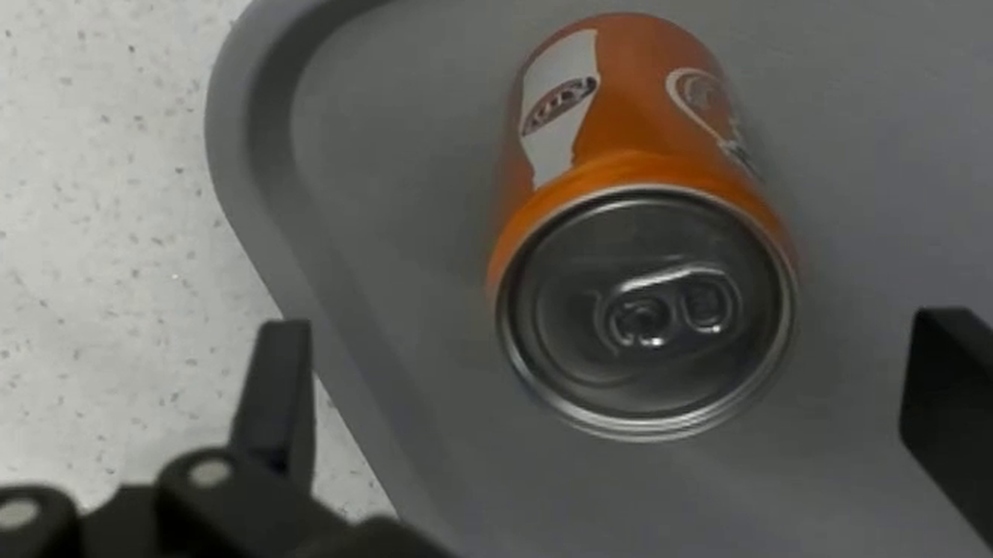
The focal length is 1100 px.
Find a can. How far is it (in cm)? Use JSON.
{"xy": [643, 252], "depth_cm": 19.3}
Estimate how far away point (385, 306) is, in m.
0.32
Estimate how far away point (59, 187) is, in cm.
32.2
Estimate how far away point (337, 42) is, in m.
0.29
